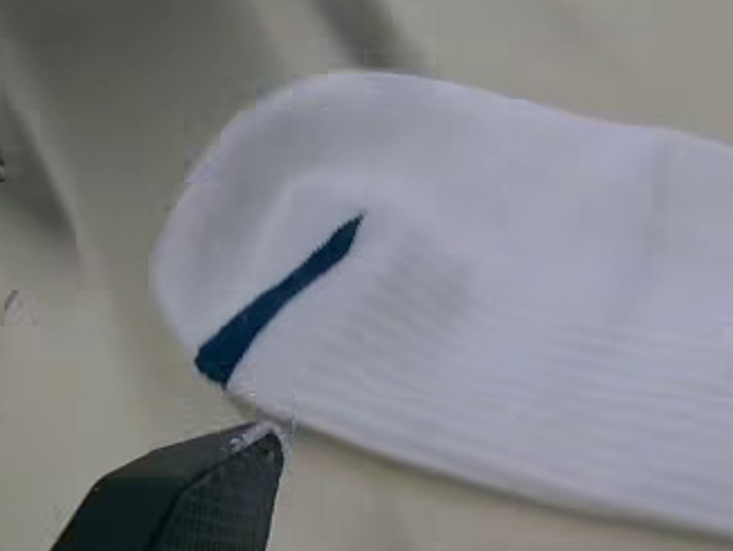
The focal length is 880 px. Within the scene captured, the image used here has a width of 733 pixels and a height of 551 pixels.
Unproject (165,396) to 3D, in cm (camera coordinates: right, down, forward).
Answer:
(-3.6, 2.3, 16.6)

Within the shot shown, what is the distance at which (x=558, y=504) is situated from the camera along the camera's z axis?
14.1 cm

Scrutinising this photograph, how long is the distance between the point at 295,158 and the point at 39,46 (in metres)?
0.076

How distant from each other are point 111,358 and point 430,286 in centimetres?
6.1

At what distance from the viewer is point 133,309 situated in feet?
0.585

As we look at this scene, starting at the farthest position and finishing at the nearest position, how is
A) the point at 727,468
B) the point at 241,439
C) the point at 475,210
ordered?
the point at 475,210, the point at 727,468, the point at 241,439

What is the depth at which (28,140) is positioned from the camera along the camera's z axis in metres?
0.208

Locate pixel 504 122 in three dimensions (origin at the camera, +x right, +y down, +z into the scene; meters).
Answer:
(0.029, -0.032, 0.188)

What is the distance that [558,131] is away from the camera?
0.185m

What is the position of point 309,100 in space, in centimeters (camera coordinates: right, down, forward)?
(-1.2, -3.7, 19.9)

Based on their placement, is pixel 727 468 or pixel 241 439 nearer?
pixel 241 439

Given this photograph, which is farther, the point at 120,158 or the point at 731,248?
the point at 120,158

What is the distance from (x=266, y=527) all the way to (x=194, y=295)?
0.084 meters

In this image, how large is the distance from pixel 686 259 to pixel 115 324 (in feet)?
0.361

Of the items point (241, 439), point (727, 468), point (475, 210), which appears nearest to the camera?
point (241, 439)

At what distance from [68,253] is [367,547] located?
3.53 inches

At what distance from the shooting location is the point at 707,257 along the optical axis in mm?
162

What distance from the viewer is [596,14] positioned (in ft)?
0.665

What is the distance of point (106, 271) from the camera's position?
0.607ft

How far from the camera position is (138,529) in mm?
71

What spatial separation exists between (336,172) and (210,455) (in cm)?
10.7

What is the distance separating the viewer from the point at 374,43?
208mm
